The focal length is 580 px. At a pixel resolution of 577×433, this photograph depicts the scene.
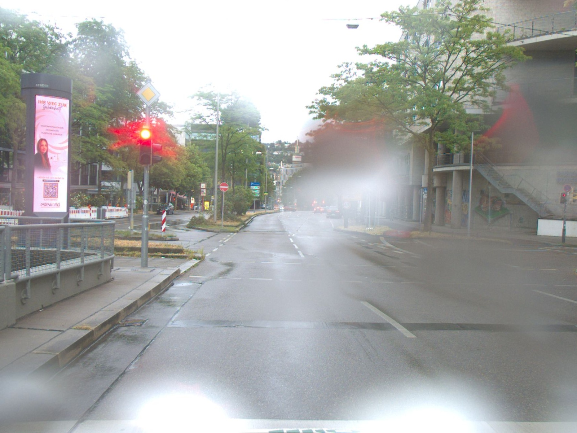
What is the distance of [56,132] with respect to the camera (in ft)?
57.2

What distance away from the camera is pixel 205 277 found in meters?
13.3

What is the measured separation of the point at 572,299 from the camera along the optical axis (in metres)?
11.0

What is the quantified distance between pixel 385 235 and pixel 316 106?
14.5m

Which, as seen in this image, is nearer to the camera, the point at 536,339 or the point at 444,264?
the point at 536,339

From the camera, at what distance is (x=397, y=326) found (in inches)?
314

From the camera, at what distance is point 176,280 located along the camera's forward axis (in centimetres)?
1244

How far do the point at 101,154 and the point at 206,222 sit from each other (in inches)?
613

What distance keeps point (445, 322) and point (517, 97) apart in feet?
128

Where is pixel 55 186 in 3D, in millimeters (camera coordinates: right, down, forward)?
(-7016, -863, 17497)

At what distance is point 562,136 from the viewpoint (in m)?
50.4

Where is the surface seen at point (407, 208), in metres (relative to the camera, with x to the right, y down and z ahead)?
(13.99, -0.88, 68.52)

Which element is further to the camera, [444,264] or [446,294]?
[444,264]

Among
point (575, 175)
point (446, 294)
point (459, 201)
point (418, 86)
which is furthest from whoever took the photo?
point (459, 201)

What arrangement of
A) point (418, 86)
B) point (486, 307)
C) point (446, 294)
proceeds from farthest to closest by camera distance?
1. point (418, 86)
2. point (446, 294)
3. point (486, 307)

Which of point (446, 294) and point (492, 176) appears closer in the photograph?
point (446, 294)

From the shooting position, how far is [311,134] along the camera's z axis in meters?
48.5

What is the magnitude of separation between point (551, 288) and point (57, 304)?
994 cm

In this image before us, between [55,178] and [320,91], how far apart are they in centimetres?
3140

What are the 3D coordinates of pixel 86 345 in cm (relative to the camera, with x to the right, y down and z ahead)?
(-224, 136, 644)

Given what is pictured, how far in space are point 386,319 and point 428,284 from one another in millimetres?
4812

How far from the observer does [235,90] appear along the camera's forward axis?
47264 mm

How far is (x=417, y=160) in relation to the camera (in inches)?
2643
